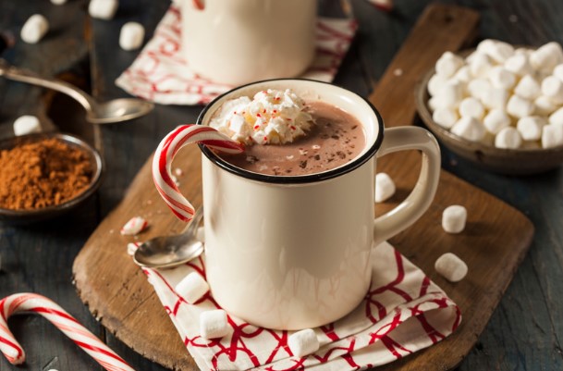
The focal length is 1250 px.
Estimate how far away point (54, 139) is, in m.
0.705
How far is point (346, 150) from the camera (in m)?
0.561
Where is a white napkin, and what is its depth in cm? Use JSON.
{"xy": [191, 88], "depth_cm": 77.9}
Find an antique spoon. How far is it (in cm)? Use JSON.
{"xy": [171, 247], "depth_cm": 63.3}
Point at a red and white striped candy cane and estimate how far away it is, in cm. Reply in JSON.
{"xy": [171, 152], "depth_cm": 53.9}
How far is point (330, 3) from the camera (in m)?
0.887
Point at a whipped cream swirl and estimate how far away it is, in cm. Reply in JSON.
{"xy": [263, 117], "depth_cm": 56.1}
